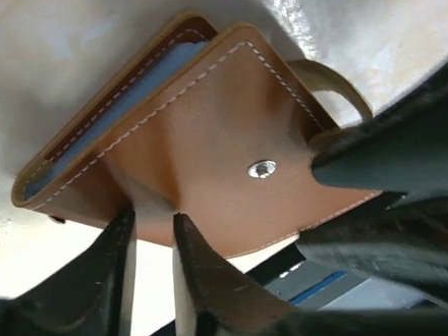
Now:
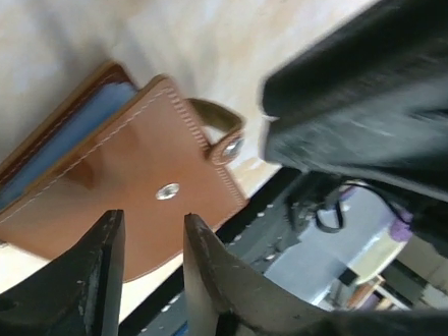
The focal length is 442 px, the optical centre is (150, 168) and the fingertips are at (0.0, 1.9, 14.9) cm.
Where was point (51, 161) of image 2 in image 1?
[95, 138]
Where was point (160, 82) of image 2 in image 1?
[234, 34]
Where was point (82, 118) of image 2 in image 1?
[142, 87]
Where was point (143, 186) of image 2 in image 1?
[227, 162]
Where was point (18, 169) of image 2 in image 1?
[71, 145]
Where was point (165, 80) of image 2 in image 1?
[243, 31]
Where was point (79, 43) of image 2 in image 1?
out of view
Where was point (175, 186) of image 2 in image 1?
[271, 164]
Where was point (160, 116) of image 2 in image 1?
[239, 79]
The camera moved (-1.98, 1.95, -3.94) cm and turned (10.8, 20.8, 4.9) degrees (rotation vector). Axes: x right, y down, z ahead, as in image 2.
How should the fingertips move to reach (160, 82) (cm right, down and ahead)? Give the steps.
Same point in image 1: (234, 34)
Lens distortion: small
With the camera's turn undone = (234, 34) rotated by (-10.8, -20.8, -4.9) degrees = (63, 122)
Shift in x = 63 - 160 = -97 px
Pixels from centre = 63 - 150 = -87 px
Depth = (focal length × move right - pixels from centre × move ahead) / shift = (442 × (-1.98) - (-87) × (-3.94)) / (-97) = (-875.16 - 342.78) / (-97) = -1217.94 / (-97) = 12.6 cm
Right of the camera = (x - centre x) × depth / focal length = (160 - 150) × 12.6 / 442 = 0.3 cm
Down from the camera = (y - centre y) × depth / focal length = (82 - 168) × 12.6 / 442 = -2.5 cm
Offset = (right, down, depth) - fingertips = (0.3, -2.5, 12.6) - (0.0, 1.9, 14.9) = (0.3, -4.4, -2.3) cm
Would the fingertips close on that exact spot? no
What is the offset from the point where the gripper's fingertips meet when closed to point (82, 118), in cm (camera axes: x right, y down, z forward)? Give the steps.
Same point in image 1: (142, 87)
Lens distortion: small
With the camera's turn undone = (142, 87) rotated by (-10.8, -20.8, -4.9) degrees = (-30, 177)
Shift in x = -30 - 82 = -112 px
Pixels from centre = -30 - 150 = -180 px
Depth = (focal length × move right - pixels from centre × move ahead) / shift = (442 × (-1.98) - (-180) × (-3.94)) / (-112) = (-875.16 - 709.2) / (-112) = -1584.36 / (-112) = 14.1 cm
Right of the camera = (x - centre x) × depth / focal length = (82 - 150) × 14.1 / 442 = -2.2 cm
Down from the camera = (y - centre y) × depth / focal length = (118 - 168) × 14.1 / 442 = -1.6 cm
Offset = (right, down, depth) - fingertips = (-2.2, -1.6, 14.1) - (0.0, 1.9, 14.9) = (-2.2, -3.5, -0.8) cm
Would the fingertips close on that exact spot? no
